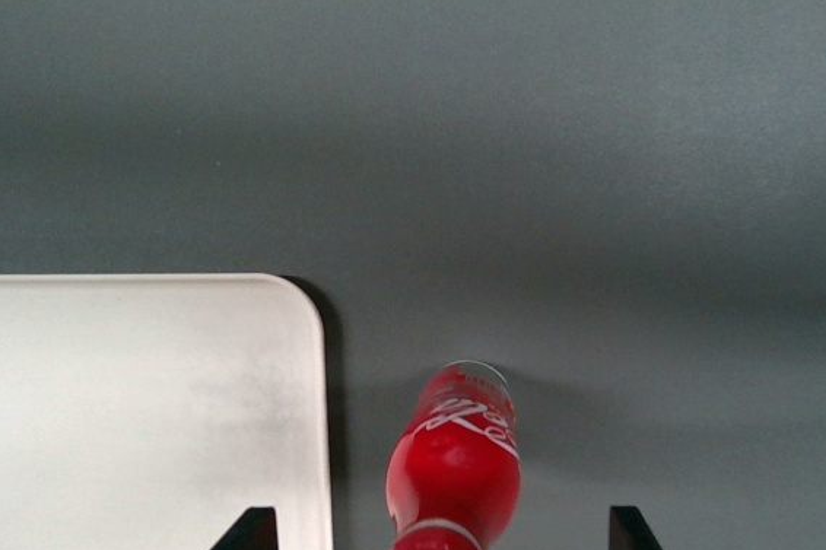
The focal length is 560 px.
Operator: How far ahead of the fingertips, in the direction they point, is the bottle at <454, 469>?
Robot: 0.018 m.
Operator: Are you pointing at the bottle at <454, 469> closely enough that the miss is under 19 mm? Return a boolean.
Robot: True
